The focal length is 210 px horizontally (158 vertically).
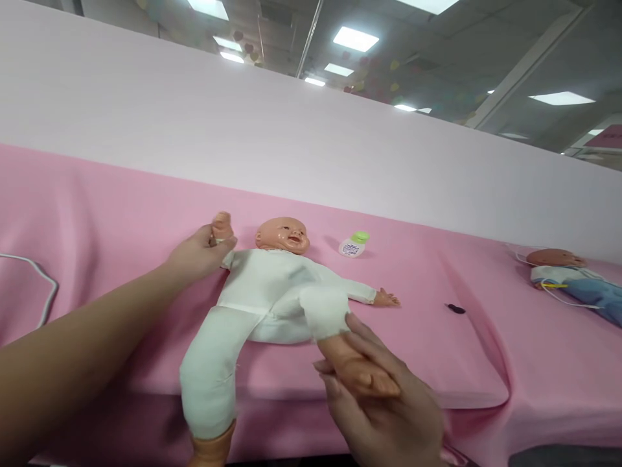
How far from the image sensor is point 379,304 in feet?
1.454

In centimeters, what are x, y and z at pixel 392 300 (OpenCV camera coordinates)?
(16.1, 18.3, 45.9)

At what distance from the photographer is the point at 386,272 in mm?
593

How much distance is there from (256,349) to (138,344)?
0.476ft

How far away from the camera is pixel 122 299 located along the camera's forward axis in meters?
0.206

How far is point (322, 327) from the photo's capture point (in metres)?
0.214

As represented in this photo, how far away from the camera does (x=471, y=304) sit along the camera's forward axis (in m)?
0.556

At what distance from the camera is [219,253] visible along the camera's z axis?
11.70 inches

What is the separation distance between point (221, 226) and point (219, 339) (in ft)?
0.682

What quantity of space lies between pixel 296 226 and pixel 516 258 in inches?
46.99

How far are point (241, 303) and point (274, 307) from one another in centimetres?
4.8

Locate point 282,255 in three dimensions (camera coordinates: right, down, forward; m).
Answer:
(-0.056, 0.057, 0.389)

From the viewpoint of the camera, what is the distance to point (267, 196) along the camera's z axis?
0.681 meters

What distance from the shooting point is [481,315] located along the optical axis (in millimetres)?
527

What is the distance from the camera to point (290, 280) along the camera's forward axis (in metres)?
0.334

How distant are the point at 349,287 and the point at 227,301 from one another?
23.0 centimetres

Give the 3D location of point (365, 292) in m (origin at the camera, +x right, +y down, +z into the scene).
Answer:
(0.100, 0.151, 0.420)
